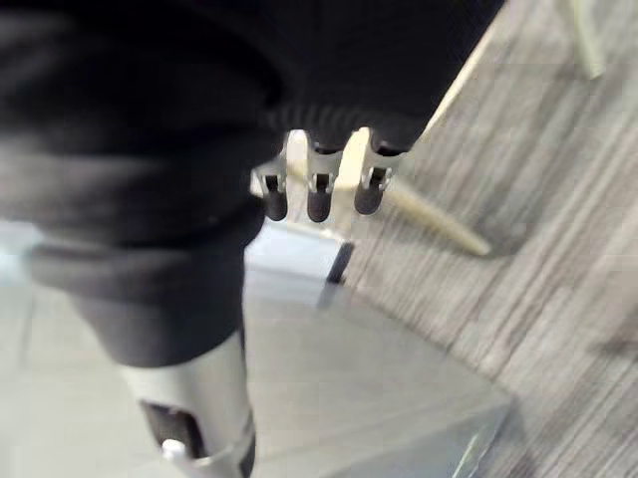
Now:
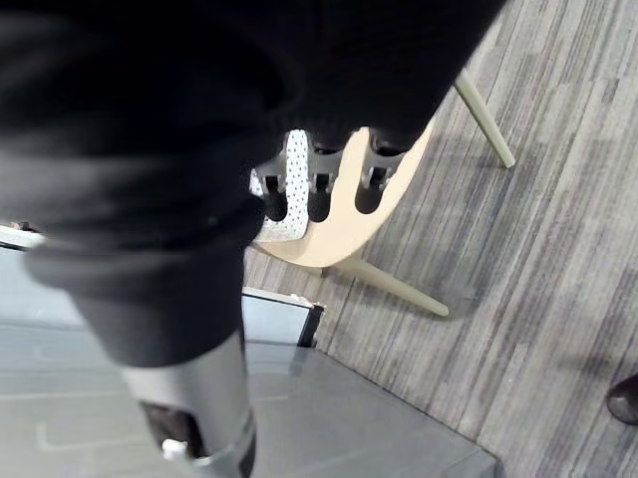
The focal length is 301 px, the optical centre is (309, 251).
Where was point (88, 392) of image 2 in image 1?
hidden
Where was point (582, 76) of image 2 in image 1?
out of view
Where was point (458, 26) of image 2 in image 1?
on the gripper
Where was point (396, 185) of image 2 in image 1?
hidden
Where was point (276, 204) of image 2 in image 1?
on the gripper
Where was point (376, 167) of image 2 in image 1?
on the gripper
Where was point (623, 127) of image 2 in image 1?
out of view
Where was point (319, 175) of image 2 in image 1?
on the gripper
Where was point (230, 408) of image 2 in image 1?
on the gripper
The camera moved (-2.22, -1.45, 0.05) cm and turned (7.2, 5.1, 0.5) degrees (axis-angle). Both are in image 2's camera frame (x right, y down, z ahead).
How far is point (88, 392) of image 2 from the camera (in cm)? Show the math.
Same point in image 1: hidden, so can't triangulate
Estimated depth ≈ 36.3 cm
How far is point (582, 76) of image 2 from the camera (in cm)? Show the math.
Same point in image 1: out of view, so can't triangulate
Estimated depth ≈ 58.4 cm
